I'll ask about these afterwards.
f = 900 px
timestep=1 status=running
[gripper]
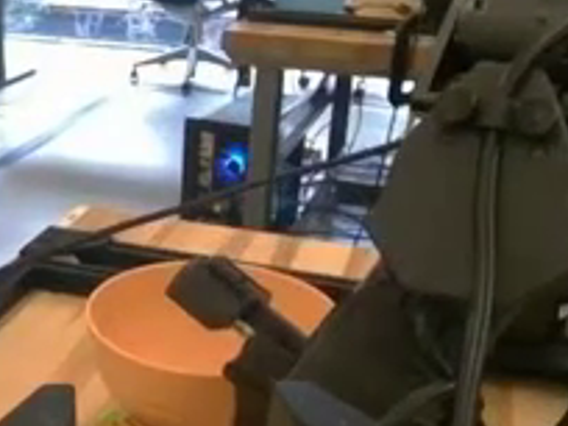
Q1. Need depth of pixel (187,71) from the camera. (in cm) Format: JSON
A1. {"estimate_cm": 485}

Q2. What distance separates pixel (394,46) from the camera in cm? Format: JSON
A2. {"estimate_cm": 190}

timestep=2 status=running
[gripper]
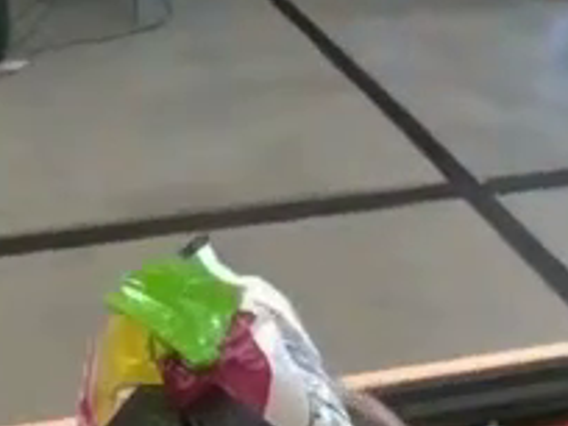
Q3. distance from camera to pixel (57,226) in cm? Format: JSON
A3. {"estimate_cm": 205}

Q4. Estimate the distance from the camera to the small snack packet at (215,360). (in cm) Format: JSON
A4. {"estimate_cm": 11}

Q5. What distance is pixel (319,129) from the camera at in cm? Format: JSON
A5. {"estimate_cm": 258}

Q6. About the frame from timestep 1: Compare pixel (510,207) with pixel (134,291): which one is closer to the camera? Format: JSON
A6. {"estimate": "pixel (510,207)"}

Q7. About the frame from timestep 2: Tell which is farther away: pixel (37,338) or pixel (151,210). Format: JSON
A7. {"estimate": "pixel (151,210)"}

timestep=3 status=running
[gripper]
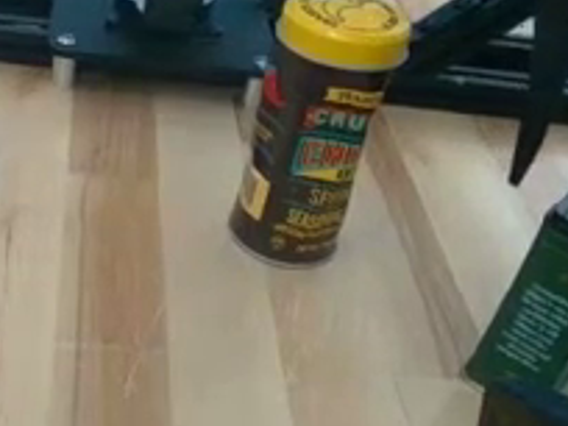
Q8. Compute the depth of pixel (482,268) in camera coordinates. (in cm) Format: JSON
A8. {"estimate_cm": 43}

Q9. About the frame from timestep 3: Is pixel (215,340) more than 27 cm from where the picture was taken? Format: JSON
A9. {"estimate": true}

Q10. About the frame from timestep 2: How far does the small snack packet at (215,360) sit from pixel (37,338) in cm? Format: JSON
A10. {"estimate_cm": 170}

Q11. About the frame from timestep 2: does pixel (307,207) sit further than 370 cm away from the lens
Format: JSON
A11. {"estimate": false}

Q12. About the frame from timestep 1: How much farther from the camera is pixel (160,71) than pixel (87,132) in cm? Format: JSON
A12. {"estimate_cm": 90}

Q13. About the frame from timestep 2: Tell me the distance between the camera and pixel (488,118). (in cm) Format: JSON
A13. {"estimate_cm": 273}

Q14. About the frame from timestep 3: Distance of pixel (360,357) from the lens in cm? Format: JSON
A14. {"estimate_cm": 37}

